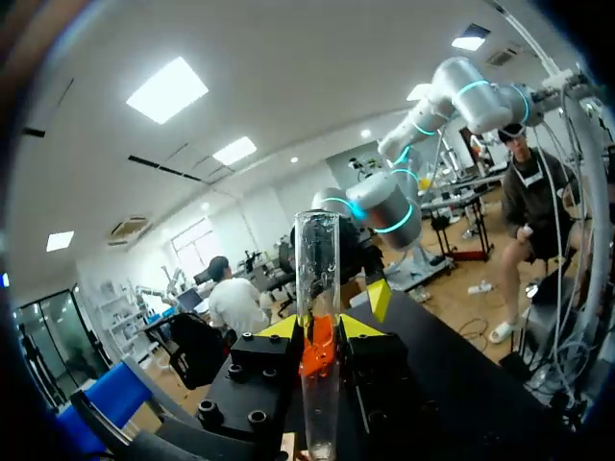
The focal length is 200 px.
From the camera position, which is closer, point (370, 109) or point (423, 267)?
point (423, 267)

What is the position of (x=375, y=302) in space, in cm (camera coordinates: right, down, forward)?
(5.6, 5.9, 18.6)

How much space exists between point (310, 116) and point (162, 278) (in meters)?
5.303

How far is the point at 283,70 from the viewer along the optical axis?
1533 mm

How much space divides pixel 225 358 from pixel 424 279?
6.483 feet

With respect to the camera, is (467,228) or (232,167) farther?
(232,167)

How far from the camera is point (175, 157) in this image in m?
2.016

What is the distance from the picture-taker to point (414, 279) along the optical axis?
2.013 meters

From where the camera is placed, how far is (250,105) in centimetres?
188.9

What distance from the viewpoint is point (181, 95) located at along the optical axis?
112.2 cm

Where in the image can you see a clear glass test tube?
(317,289)

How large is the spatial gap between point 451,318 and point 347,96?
10.287 feet

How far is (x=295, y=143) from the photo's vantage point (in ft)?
11.630

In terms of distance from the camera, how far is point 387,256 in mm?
3479

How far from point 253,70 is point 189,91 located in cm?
62.5

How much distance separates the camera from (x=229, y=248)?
16.021 ft

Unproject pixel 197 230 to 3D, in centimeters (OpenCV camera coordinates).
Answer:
(-318.8, -28.3, 475.9)

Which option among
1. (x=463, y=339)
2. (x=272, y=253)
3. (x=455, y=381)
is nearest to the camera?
(x=455, y=381)
